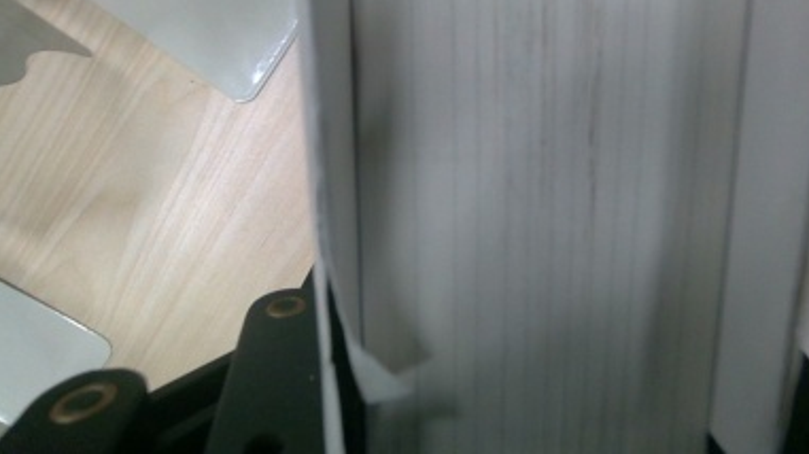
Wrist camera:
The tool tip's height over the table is 166 mm.
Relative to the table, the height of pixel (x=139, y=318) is 0 mm.
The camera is 274 mm above the table.
